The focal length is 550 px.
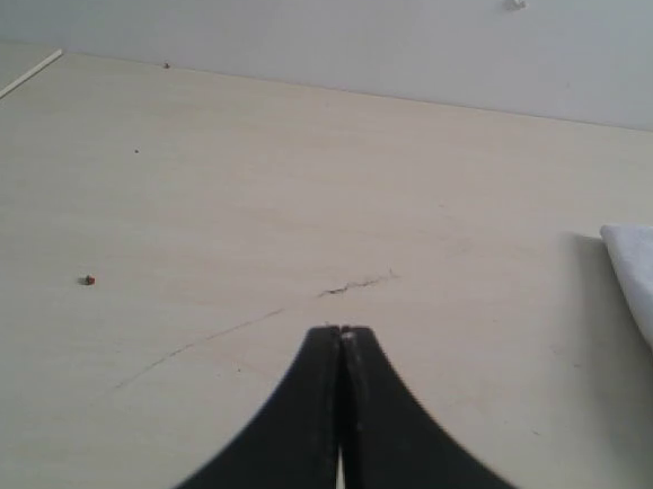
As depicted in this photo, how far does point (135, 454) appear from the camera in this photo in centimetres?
28.2

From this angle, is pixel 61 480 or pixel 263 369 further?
pixel 263 369

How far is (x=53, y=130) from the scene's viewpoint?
52.1 cm

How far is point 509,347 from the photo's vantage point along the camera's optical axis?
1.179 feet

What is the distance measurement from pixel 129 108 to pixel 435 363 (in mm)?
412

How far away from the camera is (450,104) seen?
66.2 cm

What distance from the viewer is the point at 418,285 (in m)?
0.398

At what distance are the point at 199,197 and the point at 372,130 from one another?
0.719ft

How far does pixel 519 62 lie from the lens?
0.622 meters

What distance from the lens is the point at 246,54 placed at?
64.8 cm

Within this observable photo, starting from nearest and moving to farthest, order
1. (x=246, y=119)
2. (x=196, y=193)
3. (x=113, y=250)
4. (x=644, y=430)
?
1. (x=644, y=430)
2. (x=113, y=250)
3. (x=196, y=193)
4. (x=246, y=119)

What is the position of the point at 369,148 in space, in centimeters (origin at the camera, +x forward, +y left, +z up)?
(55.6, -4.3, 9.8)

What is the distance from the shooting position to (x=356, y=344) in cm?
10.6

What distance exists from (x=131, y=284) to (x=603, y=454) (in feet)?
0.981

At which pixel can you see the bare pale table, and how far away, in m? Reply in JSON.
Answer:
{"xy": [203, 177], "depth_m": 0.483}

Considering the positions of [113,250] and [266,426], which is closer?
[266,426]

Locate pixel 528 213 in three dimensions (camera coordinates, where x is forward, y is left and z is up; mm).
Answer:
(487, -178, 27)

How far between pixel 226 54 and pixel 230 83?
3.7 centimetres

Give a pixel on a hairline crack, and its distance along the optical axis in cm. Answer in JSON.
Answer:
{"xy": [353, 285], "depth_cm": 39.2}
